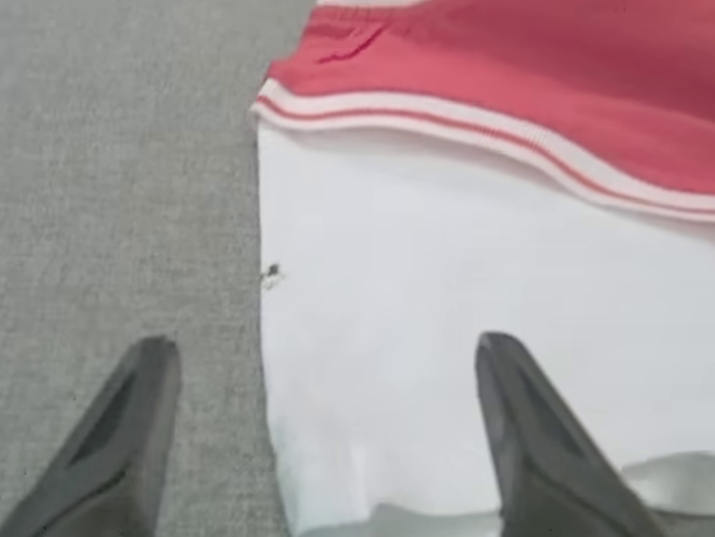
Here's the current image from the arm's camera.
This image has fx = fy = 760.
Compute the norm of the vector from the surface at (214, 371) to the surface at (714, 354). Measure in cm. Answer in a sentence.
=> The 3D distance between the surface at (214, 371) and the surface at (714, 354) comes to 10 cm.
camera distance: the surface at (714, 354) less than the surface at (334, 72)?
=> Yes.
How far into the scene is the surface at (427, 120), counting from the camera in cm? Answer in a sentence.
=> The range from the camera to the surface at (427, 120) is 20 cm.
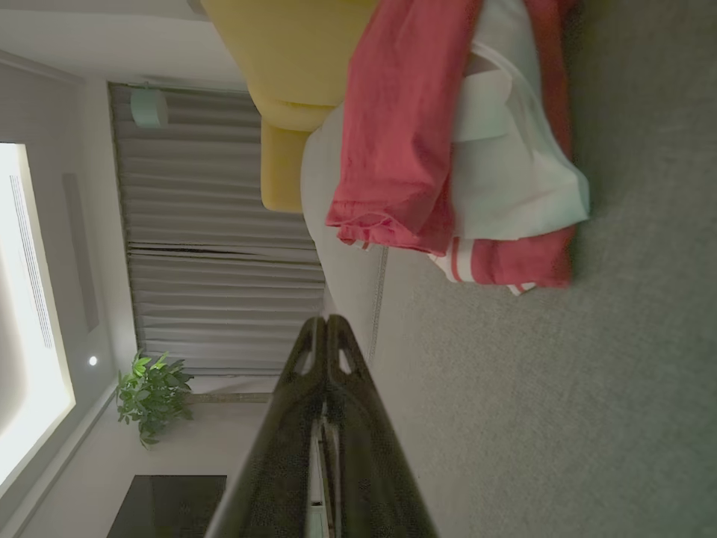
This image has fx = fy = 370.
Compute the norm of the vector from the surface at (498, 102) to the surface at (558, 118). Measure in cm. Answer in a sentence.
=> The 3D distance between the surface at (498, 102) and the surface at (558, 118) comes to 2 cm.
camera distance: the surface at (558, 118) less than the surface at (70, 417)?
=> Yes.
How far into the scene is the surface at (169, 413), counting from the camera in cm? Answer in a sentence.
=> The range from the camera to the surface at (169, 413) is 308 cm.
